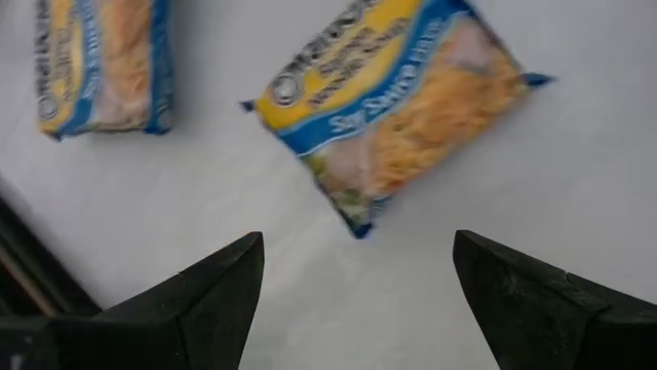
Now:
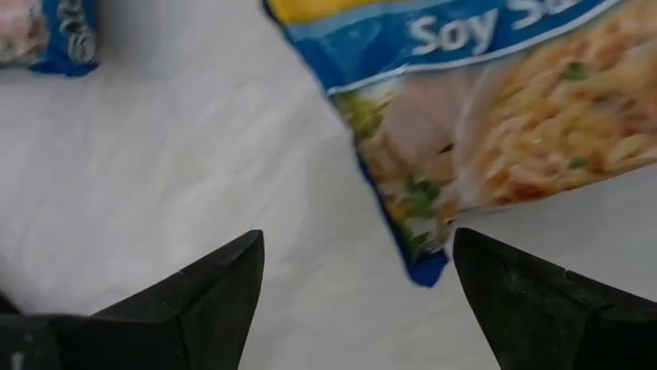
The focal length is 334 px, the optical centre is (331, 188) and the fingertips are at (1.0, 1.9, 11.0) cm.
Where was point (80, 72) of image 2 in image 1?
[161, 133]
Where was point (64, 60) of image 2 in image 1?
[155, 127]
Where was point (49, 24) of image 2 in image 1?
[152, 109]
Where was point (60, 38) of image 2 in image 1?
[155, 116]
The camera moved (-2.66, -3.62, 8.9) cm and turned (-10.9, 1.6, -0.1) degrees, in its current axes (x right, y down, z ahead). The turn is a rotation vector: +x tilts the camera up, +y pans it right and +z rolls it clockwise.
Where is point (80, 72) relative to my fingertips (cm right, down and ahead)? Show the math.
Same point in image 1: (161, 133)
Lens distortion: small
With the camera's turn undone = (161, 133) rotated by (10.9, -1.6, 0.1) degrees = (140, 63)
Disparity in x = 140 - 80 = 60 px
Pixels from centre = 140 - 331 = -191 px
Depth = (focal length * move right - pixels from centre * move ahead) / disparity = (334 * (-2.66) - (-191) * 8.9) / 60 = (-888.44 - (-1699.9)) / 60 = 811.46 / 60 = 13.5 cm
Right of the camera: about -10.3 cm
Down from the camera: about -4.7 cm
From the fingertips = (right, down, depth) - fingertips = (-10.3, -4.7, 13.5) - (1.0, 1.9, 11.0) = (-11.3, -6.6, 2.5) cm
Between the fingers? no
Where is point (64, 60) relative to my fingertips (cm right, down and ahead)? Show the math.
Same point in image 1: (155, 127)
Lens distortion: small
With the camera's turn undone = (155, 127) rotated by (10.9, -1.6, 0.1) degrees = (133, 56)
Disparity in x = 133 - 64 = 69 px
Pixels from centre = 133 - 331 = -198 px
Depth = (focal length * move right - pixels from centre * move ahead) / disparity = (334 * (-2.66) - (-198) * 8.9) / 69 = (-888.44 - (-1762.2)) / 69 = 873.76 / 69 = 12.7 cm
Right of the camera = (x - centre x) * depth / focal length = (64 - 331) * 12.7 / 334 = -10.2 cm
Down from the camera = (y - centre y) * depth / focal length = (60 - 188) * 12.7 / 334 = -4.9 cm
From the fingertips = (right, down, depth) - fingertips = (-10.2, -4.9, 12.7) - (1.0, 1.9, 11.0) = (-11.2, -6.8, 1.7) cm
Between the fingers? no
